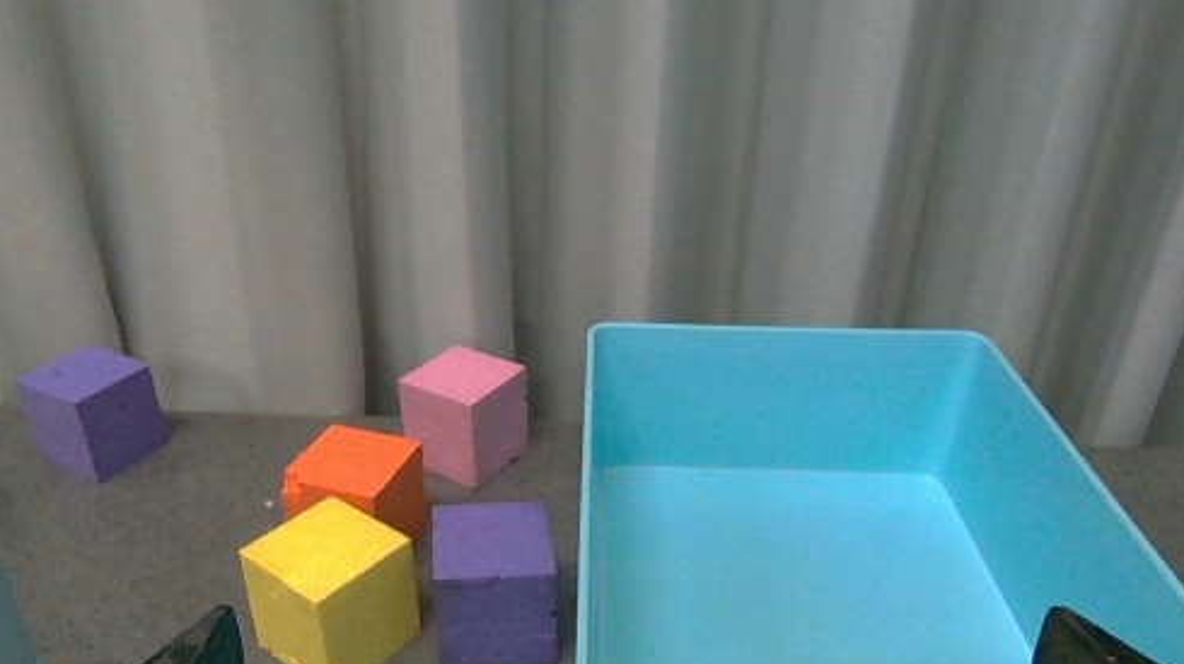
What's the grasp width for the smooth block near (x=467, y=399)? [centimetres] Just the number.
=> 8.2
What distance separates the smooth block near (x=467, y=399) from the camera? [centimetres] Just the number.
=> 58.9
